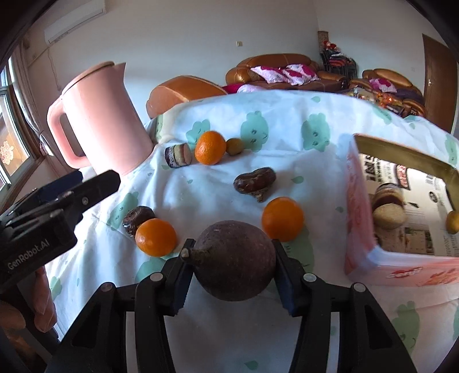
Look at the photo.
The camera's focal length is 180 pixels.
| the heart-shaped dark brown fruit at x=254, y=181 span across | 3 centimetres |
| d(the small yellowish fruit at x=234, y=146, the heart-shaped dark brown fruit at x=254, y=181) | 10 centimetres |
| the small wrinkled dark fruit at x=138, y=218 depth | 16 centimetres |
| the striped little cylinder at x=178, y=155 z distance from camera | 23 centimetres |
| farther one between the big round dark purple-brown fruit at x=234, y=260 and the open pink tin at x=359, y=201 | the open pink tin |
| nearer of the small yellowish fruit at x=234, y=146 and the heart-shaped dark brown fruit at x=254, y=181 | the heart-shaped dark brown fruit |
